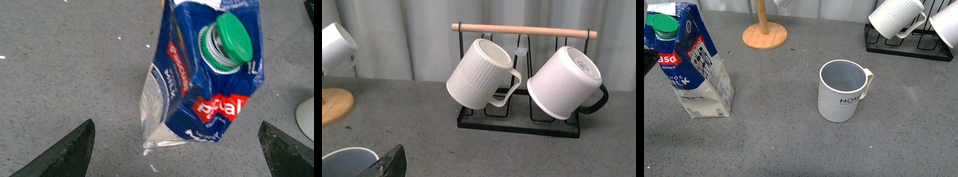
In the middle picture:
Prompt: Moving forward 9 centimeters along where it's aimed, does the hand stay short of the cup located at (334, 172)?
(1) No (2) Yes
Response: (2) Yes

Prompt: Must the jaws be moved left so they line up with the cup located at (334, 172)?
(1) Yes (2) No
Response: (1) Yes

